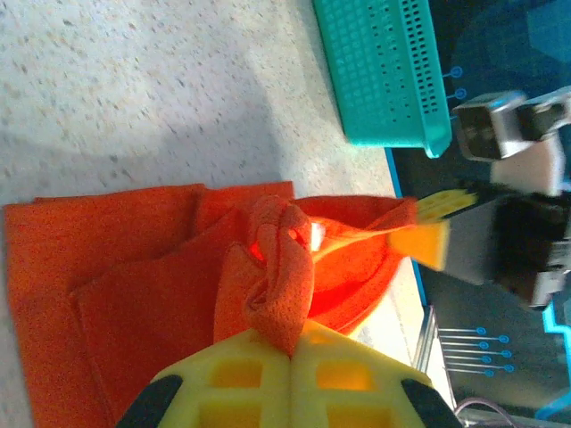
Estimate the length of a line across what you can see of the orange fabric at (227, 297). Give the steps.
True size ≈ 20.4 cm
Opposite edges: (14, 318), (389, 282)
Size in pixels = sqrt((389 - 14)^2 + (318 - 282)^2) = 377 px
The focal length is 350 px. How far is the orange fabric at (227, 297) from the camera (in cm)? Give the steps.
Depth = focal length * true size / size in pixels = 350 * 20.4 / 377 = 18.9 cm
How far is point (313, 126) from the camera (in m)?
0.39
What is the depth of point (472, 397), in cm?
77.8
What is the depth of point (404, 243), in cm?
23.3
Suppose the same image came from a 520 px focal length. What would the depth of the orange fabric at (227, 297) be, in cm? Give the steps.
Depth = focal length * true size / size in pixels = 520 * 20.4 / 377 = 28.1 cm
